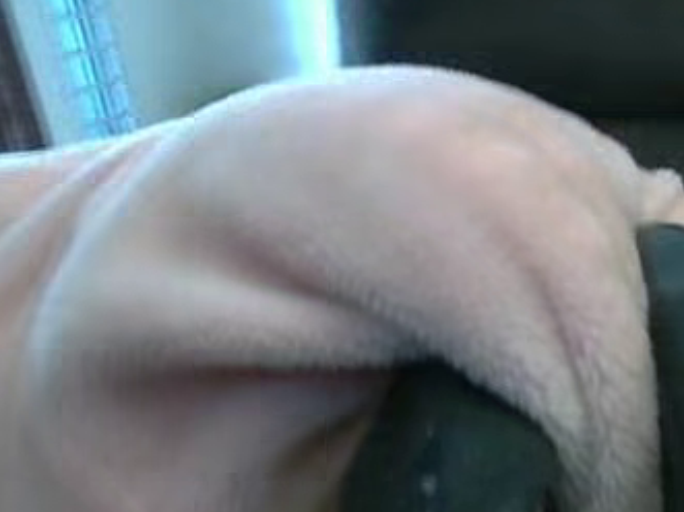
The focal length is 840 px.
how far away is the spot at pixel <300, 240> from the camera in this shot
About 69 mm.
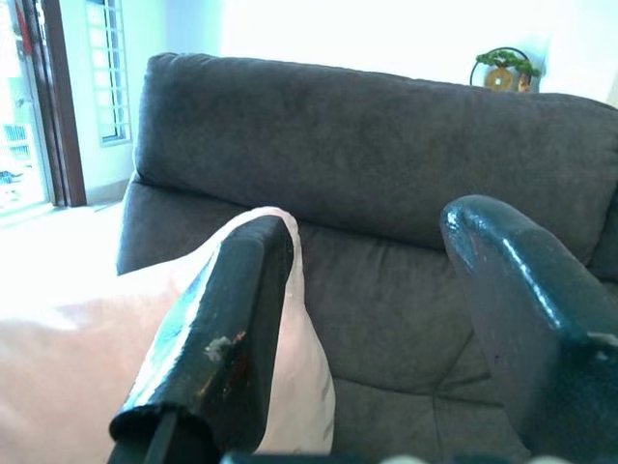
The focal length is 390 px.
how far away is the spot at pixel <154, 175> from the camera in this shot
About 583 mm.
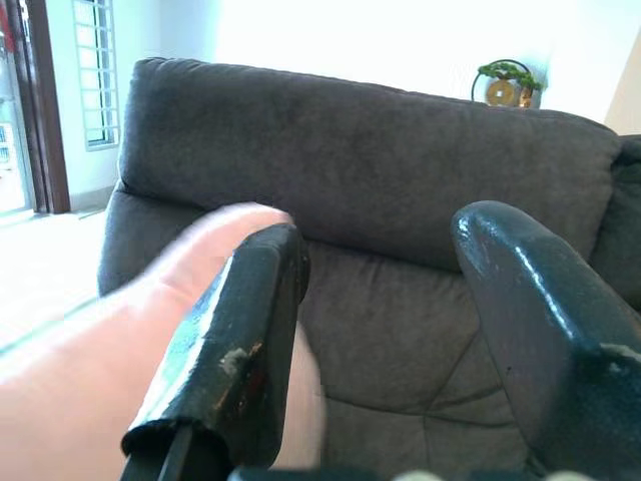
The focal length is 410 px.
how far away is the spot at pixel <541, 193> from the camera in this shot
About 466 mm.
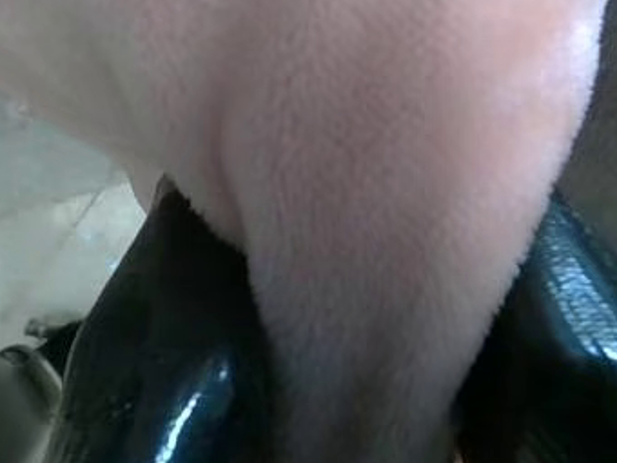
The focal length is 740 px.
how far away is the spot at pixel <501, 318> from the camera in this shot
About 58 mm.
